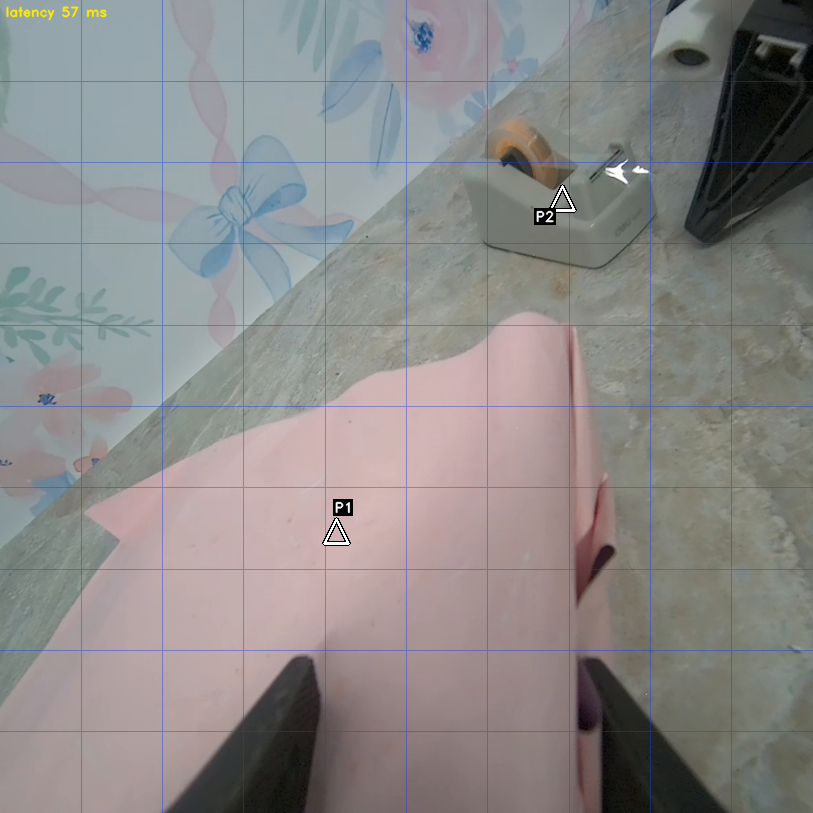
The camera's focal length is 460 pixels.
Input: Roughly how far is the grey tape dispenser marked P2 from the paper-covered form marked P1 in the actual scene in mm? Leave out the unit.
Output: 218
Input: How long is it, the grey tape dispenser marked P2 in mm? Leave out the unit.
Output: 121
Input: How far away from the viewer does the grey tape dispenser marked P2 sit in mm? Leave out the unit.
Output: 256
